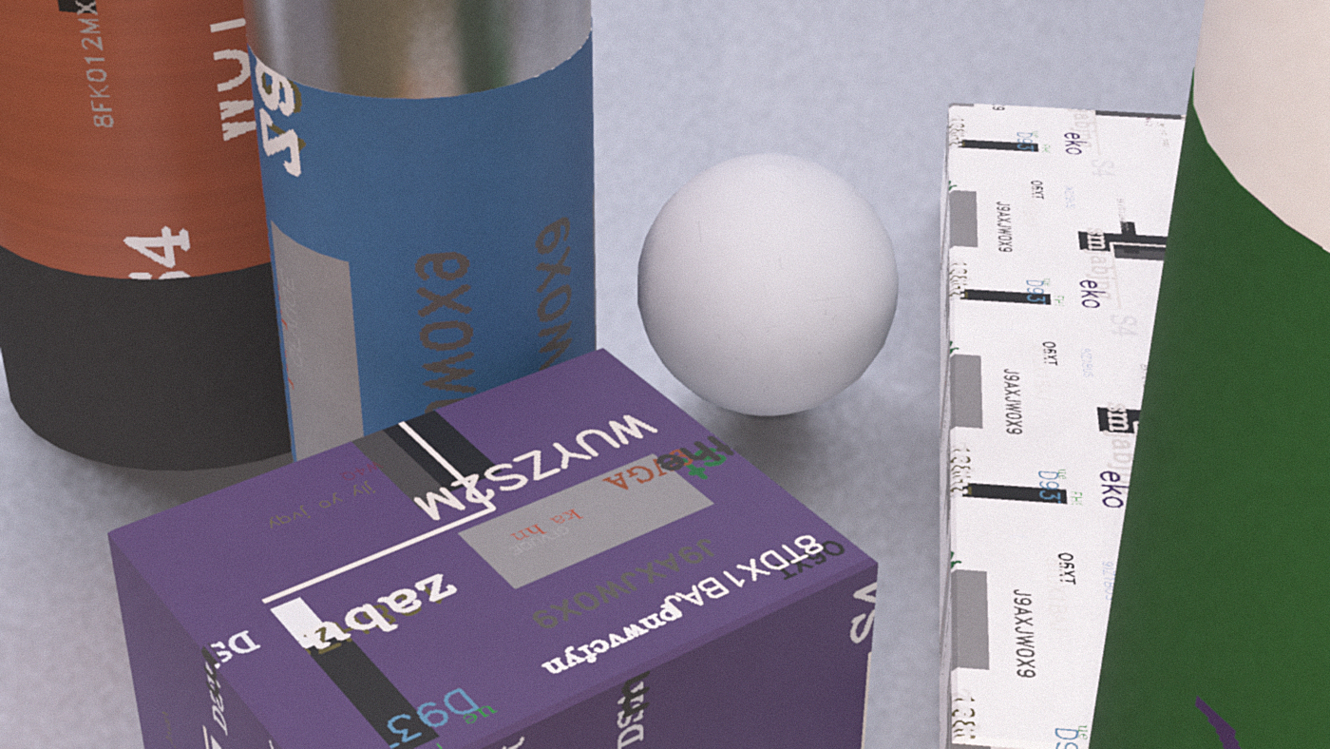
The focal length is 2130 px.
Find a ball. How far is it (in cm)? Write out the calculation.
Pixel: (768, 284)
Edges: (637, 284), (898, 284)
Apparent size = 898 - 637 = 261 px
Physical size: about 4.7 cm
Distance from the camera = focal length * physical size / apparent size = 2130 * 4.7 / 261 = 38.4 cm
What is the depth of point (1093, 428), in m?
0.353
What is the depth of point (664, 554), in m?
0.287
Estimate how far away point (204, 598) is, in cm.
27.9
